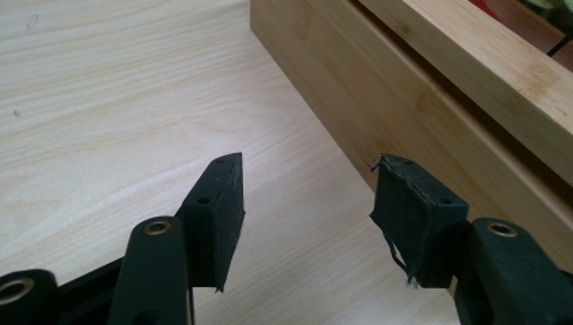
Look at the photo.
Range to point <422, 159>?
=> Close to 4.9 in.
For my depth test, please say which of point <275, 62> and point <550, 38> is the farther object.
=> Point <275, 62> sits farther back.
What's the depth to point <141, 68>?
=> 7.6 in.
